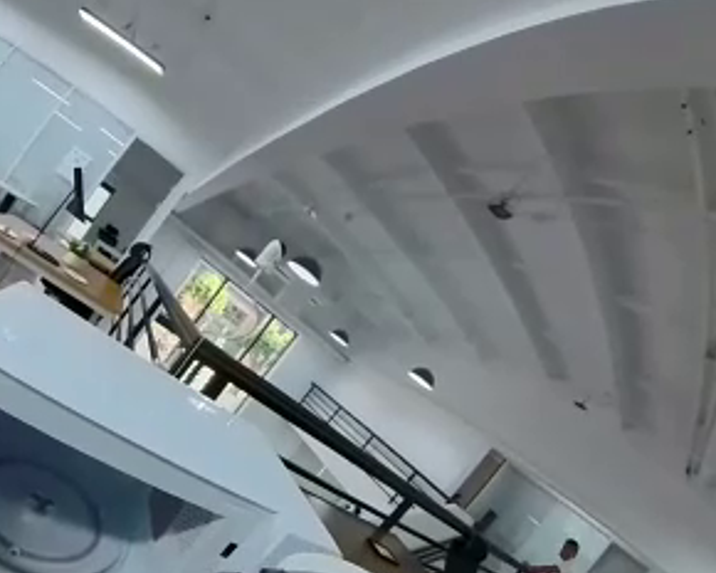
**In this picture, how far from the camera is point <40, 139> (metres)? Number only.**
3.48

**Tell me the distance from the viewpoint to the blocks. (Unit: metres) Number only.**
can't see any blocks

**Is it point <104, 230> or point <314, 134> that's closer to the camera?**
point <314, 134>

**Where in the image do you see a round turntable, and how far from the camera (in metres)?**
<33, 510>, 0.27 metres

